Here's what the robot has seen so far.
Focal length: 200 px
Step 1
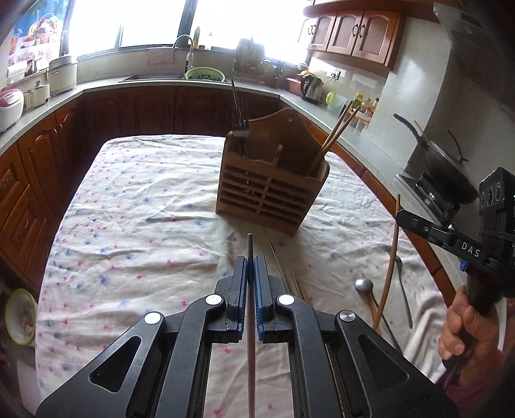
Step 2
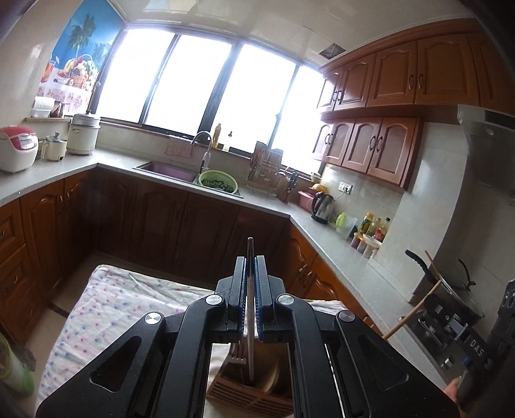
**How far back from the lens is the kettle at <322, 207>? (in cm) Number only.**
146

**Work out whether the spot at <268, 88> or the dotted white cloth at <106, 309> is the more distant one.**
spot at <268, 88>

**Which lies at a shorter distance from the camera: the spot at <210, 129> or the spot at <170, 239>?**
spot at <170, 239>

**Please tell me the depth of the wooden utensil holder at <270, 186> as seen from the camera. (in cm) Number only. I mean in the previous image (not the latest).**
28

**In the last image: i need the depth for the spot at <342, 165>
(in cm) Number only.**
133

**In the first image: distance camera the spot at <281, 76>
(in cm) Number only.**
150

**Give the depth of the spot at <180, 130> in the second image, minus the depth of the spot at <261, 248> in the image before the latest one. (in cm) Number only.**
146

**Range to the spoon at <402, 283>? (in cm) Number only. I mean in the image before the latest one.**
30

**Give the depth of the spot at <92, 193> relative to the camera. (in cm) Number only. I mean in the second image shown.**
108

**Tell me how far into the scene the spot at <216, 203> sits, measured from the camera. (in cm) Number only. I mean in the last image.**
128

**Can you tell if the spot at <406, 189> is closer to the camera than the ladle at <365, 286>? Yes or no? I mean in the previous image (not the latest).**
no

